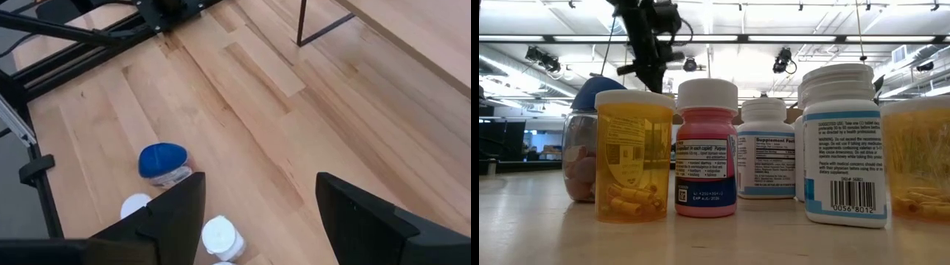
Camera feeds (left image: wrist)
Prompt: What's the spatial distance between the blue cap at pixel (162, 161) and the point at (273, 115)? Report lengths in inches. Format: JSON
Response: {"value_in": 8.3}

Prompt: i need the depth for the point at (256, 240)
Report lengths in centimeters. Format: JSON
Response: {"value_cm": 37.8}

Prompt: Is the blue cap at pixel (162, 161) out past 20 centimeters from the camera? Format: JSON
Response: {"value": true}

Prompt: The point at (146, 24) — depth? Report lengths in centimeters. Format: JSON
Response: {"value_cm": 59.1}

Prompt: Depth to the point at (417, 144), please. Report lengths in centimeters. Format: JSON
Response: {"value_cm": 41.3}

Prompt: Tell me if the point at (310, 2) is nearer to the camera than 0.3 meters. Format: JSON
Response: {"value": false}

